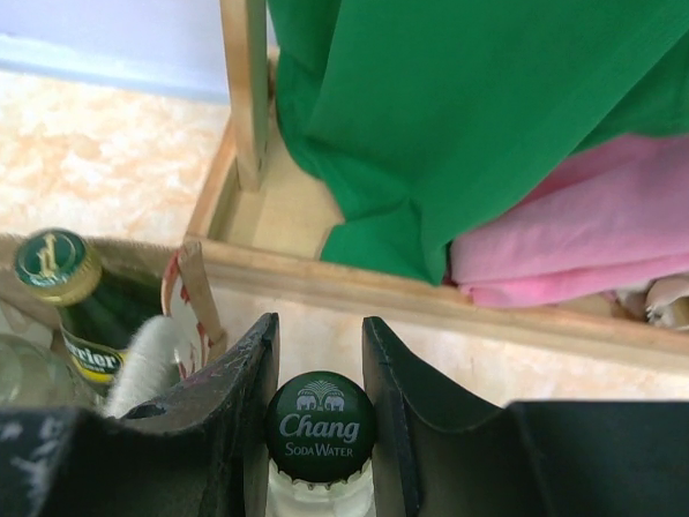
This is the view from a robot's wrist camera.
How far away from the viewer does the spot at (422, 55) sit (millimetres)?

257 millimetres

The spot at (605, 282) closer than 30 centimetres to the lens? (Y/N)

Y

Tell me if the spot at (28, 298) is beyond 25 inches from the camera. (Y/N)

N

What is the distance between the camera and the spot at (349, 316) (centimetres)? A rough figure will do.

37 centimetres

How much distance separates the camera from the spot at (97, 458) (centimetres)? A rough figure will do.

4 centimetres

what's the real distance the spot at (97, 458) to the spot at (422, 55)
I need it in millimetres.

264 millimetres

